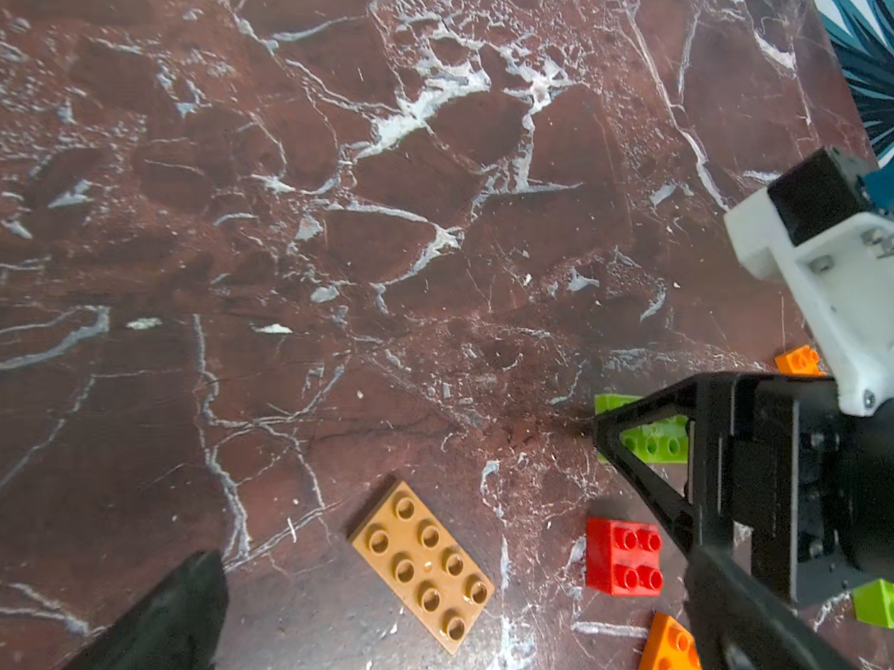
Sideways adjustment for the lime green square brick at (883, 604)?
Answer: 0.286 m to the right
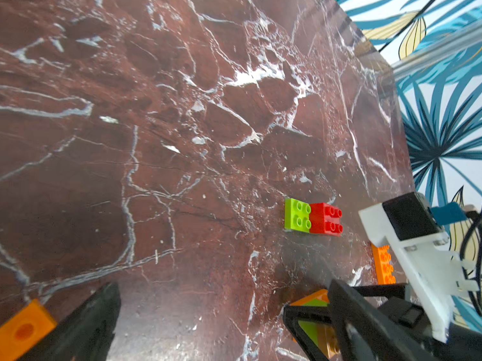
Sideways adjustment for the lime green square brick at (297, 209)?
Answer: 0.083 m to the right
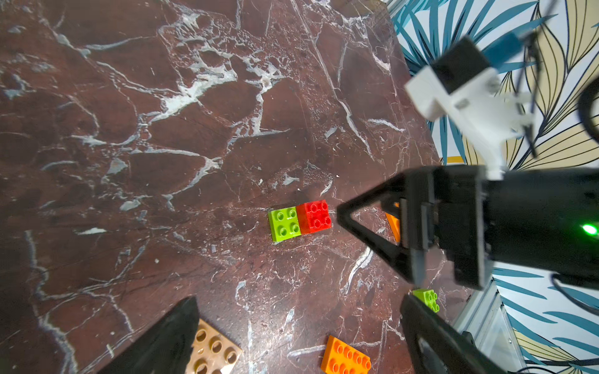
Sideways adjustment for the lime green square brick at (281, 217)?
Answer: 0.018 m to the left
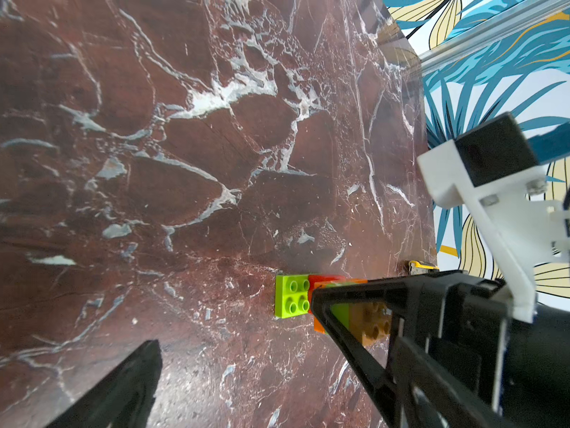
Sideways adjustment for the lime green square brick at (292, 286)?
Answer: 0.014 m to the right
